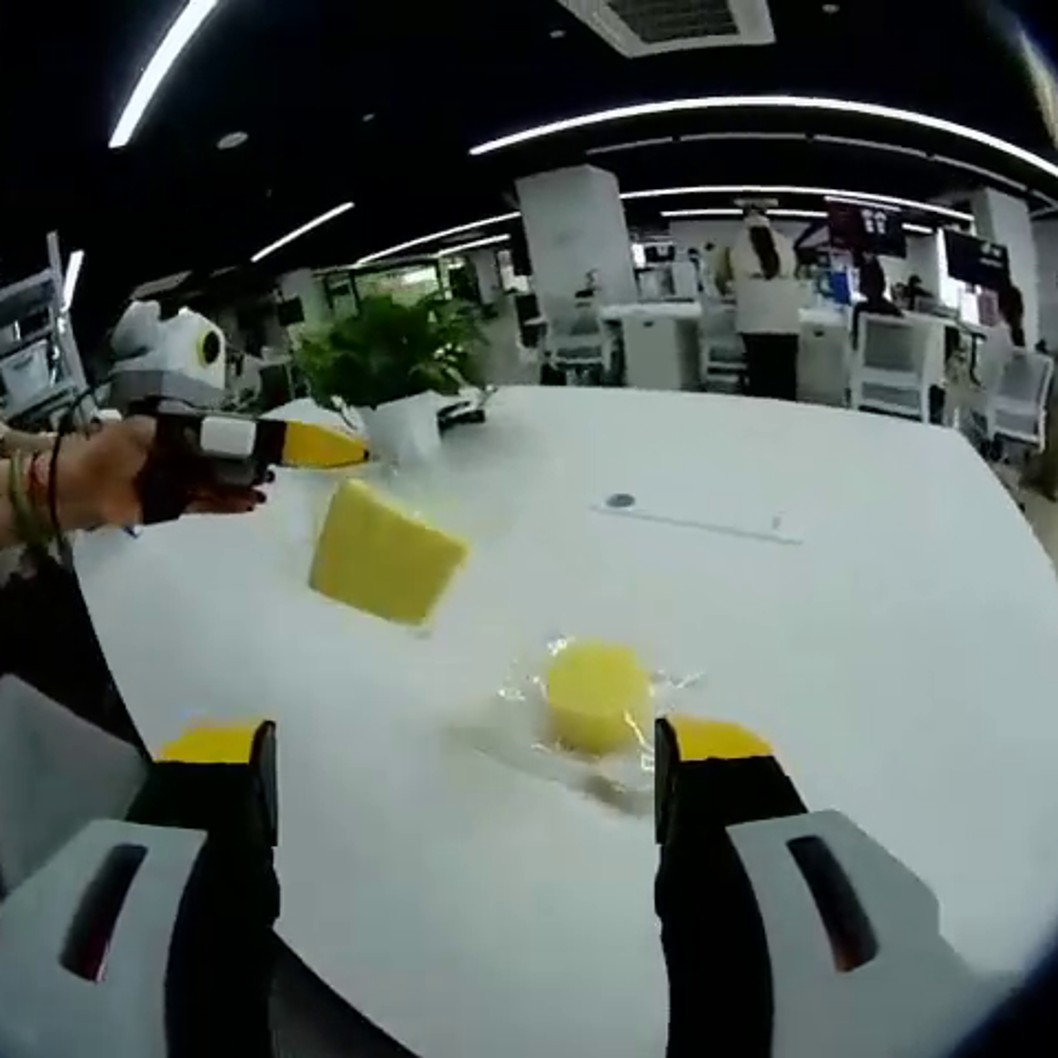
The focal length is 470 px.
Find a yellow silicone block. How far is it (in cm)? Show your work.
Location: (384, 563)
Opposite edges: (324, 527), (440, 596)
Span in pixels = √((440 − 324)² + (596 − 527)²) = 135 px
Physical span ≈ 8.3 cm
Depth = focal length × physical span / span in pixels = 470 × 8.3 / 135 = 28.9 cm
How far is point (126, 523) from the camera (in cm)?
26.3
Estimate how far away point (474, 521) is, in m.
0.64
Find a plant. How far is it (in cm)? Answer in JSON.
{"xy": [395, 351], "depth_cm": 76.8}
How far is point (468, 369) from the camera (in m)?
0.86
